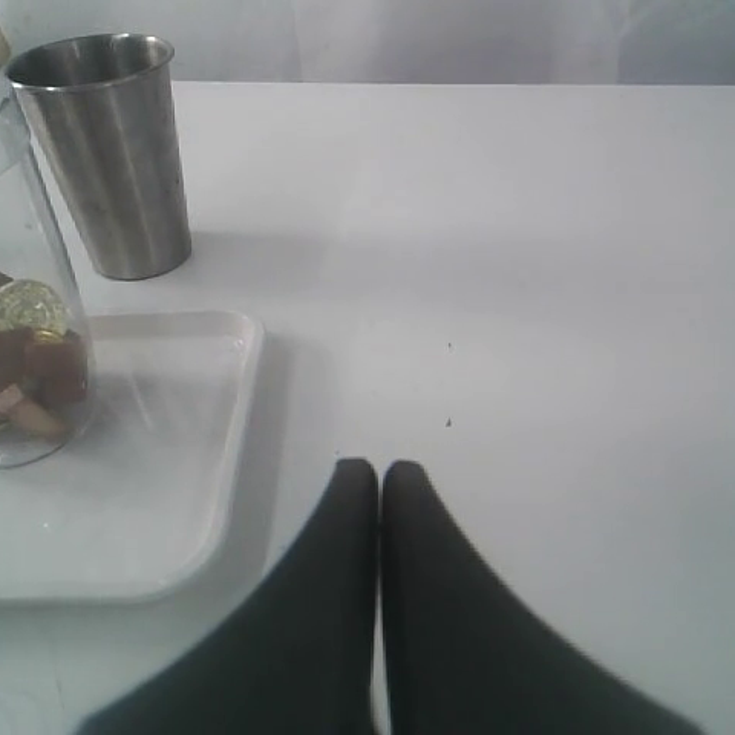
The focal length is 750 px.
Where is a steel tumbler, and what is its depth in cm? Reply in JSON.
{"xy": [111, 152], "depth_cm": 41.5}
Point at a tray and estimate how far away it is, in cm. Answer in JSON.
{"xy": [172, 504], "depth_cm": 32.4}
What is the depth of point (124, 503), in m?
0.33
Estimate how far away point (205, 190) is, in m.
0.57
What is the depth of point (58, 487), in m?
0.34
